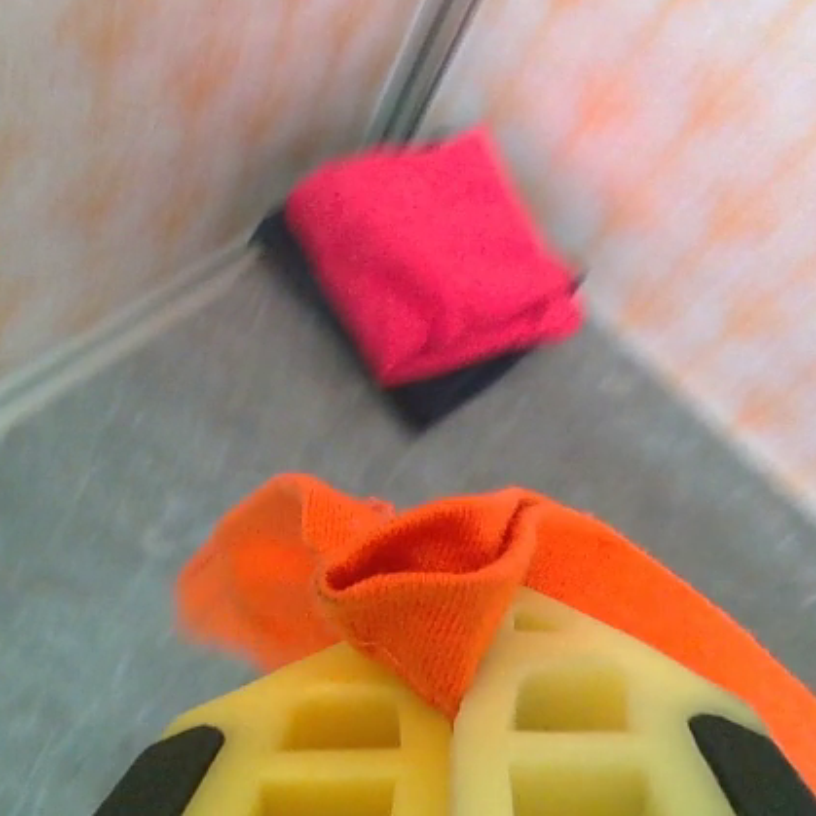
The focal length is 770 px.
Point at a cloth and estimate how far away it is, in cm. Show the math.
Location: (439, 275)
Edge pixels: (376, 151), (487, 357)
Size in pixels = sqrt((487 - 376)^2 + (357 - 151)^2) = 234 px
Physical size: about 17.7 cm
Distance from the camera = focal length * physical size / size in pixels = 770 * 17.7 / 234 = 58.2 cm
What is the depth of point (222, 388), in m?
0.528
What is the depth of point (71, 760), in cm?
38.4
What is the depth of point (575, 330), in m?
0.697
